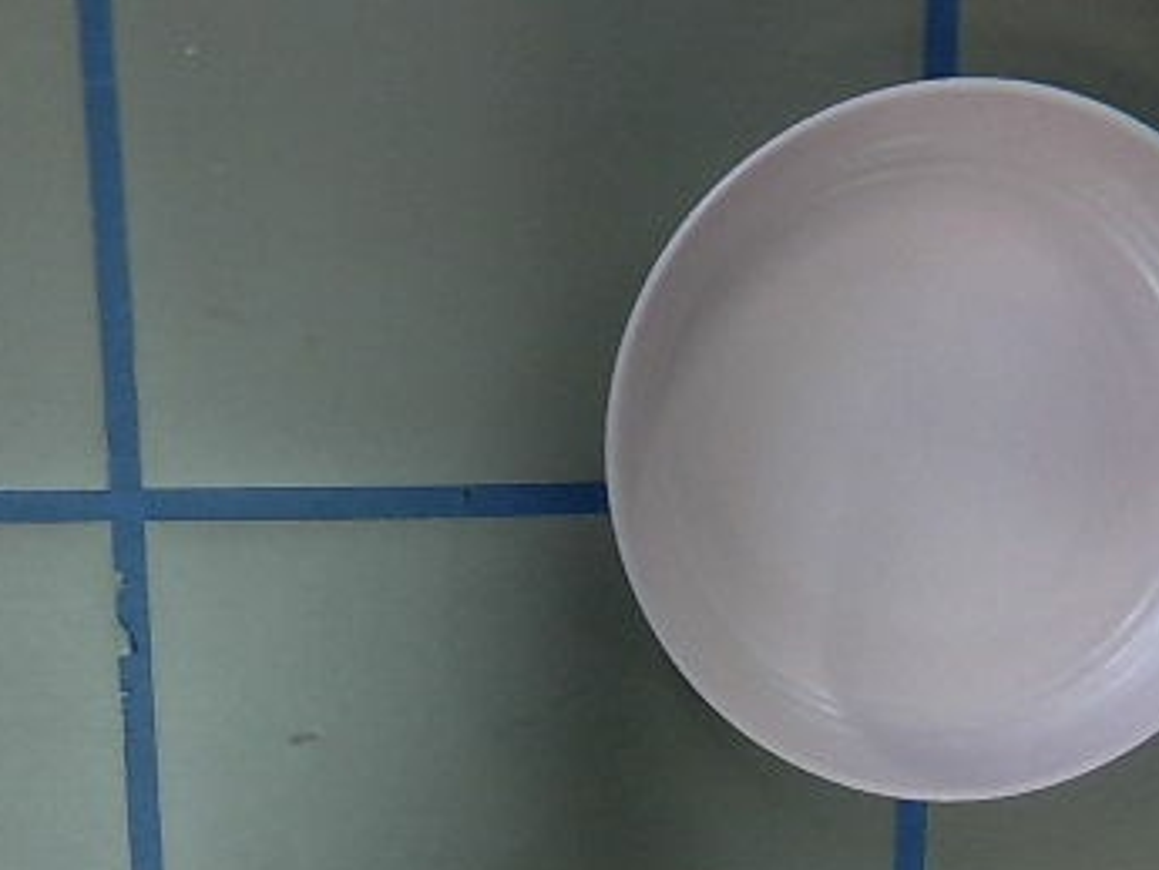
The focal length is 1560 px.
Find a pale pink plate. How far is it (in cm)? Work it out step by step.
Location: (952, 468)
Edges: (932, 84), (967, 798)
Size in the image = sqrt((967 - 932)^2 + (798 - 84)^2) = 715 px
Actual size ≈ 20.6 cm
Depth = focal length * actual size / size in the image = 1560 * 20.6 / 715 = 44.9 cm
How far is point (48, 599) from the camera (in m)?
0.47
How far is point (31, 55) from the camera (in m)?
0.45
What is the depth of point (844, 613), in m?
0.47
